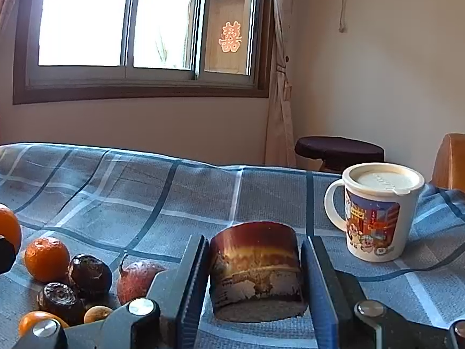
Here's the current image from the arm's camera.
1. How far away does the reddish fruit sit from the point where this was shot? Give it in metres.
0.220 m, roughly.
2. which one is more distant the lidded picture mug or the brown cylindrical tin
I think the lidded picture mug.
3. What gripper opening do I need for the brown cylindrical tin? Give it in metres.
Around 0.032 m, I'd say.
